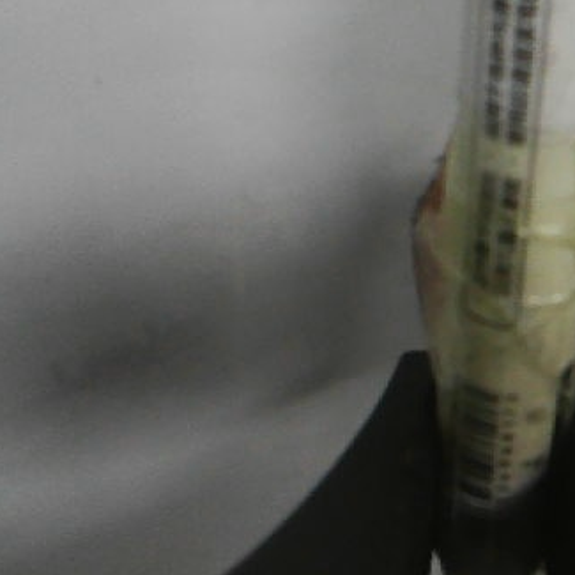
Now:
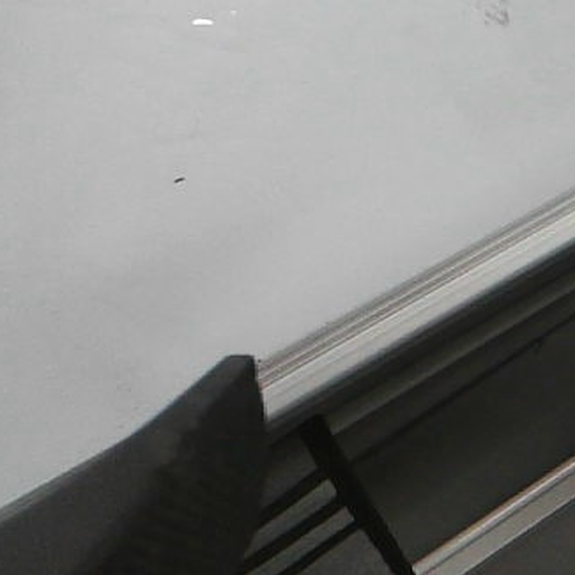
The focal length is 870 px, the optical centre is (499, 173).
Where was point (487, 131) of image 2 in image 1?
out of view
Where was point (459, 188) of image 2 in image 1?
out of view
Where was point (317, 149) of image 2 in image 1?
out of view
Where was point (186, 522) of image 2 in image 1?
on the gripper
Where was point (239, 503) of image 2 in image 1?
on the gripper
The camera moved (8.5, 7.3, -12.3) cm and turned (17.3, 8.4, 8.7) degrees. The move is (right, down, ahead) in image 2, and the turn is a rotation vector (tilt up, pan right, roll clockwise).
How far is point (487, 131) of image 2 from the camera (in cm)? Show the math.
Match in image 1: out of view, so can't triangulate
Depth by eye ~ 30.5 cm
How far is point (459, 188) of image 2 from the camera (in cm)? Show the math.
Match in image 1: out of view, so can't triangulate
Depth by eye ~ 30.5 cm
